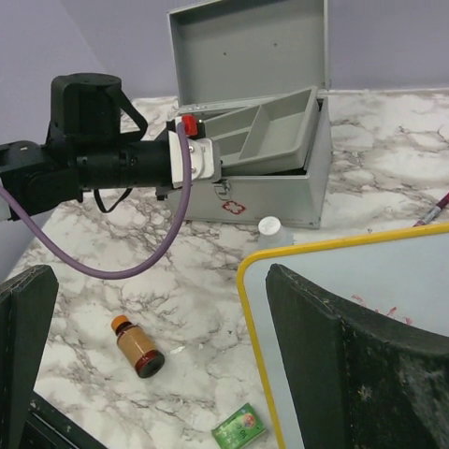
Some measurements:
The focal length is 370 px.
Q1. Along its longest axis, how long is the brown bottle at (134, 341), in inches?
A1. Roughly 4.1 inches.

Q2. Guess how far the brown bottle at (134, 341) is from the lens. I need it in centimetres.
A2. Roughly 52.3 centimetres.

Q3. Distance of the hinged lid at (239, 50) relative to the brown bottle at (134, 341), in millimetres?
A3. Roughly 495 millimetres.

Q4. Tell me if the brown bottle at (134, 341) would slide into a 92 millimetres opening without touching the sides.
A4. Yep.

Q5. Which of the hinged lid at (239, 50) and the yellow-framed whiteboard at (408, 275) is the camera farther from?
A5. The hinged lid.

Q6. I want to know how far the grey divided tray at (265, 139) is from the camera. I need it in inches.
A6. Roughly 22.8 inches.

